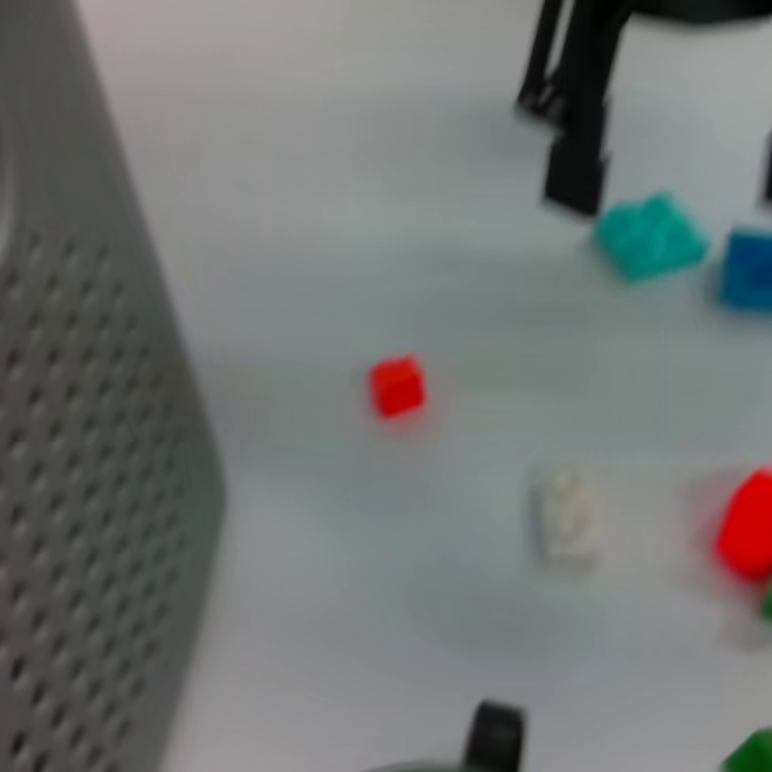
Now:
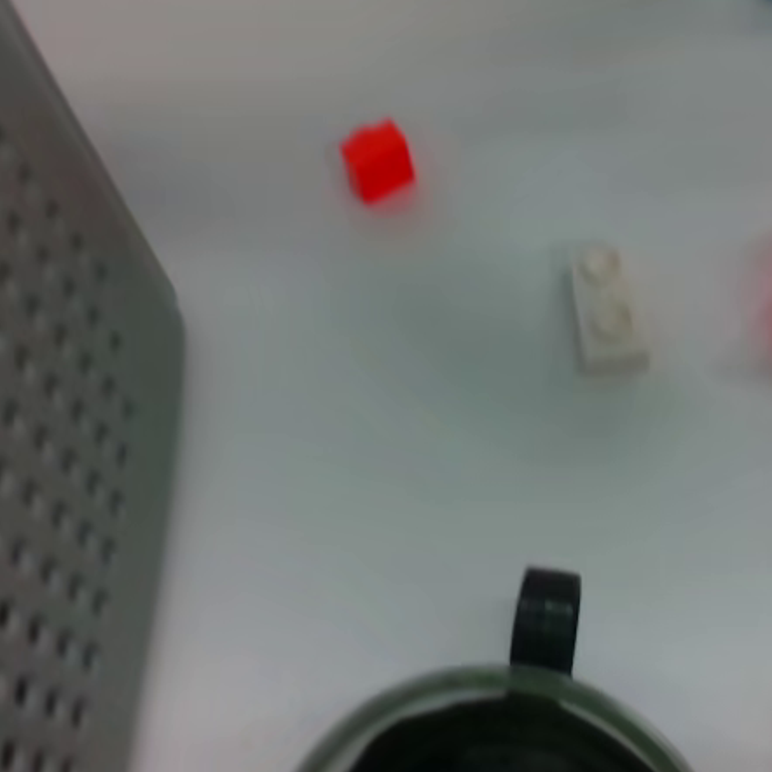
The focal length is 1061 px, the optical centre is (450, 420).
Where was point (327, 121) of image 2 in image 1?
[359, 355]
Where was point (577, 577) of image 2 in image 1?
[523, 710]
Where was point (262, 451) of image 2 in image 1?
[272, 605]
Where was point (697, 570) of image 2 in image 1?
[625, 736]
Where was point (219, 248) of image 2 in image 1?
[258, 443]
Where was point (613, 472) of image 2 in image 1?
[562, 650]
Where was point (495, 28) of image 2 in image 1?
[499, 301]
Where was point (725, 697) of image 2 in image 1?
out of view
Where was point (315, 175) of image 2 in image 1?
[344, 394]
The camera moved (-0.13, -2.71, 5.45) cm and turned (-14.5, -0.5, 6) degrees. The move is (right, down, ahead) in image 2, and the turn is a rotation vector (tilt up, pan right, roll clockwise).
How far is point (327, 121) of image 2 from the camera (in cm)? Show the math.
Match in image 1: (359, 355)
Lens distortion: small
With the camera's turn undone = (359, 355) rotated by (14.5, 0.5, -6) degrees = (343, 86)
Shift in y = 86 - 121 = -35 px
Pixels from centre = 86 - 420 = -334 px
Depth = (focal length · move down - pixels from centre · move ahead) / shift = (1061 · (-2.71) - (-334) · 5.45) / (-35) = (-2875.31 - (-1820.3)) / (-35) = -1055.01 / (-35) = 30.1 cm
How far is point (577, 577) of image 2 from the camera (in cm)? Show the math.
Match in image 1: (523, 710)
Lens distortion: small
With the camera's turn undone = (523, 710) rotated by (14.5, 0.5, -6) degrees = (545, 426)
Shift in y = 426 - 577 = -151 px
Pixels from centre = 426 - 420 = 6 px
Depth = (focal length · move down - pixels from centre · move ahead) / shift = (1061 · (-2.71) - 6 · 5.45) / (-151) = (-2875.31 - 32.7) / (-151) = -2908.01 / (-151) = 19.3 cm
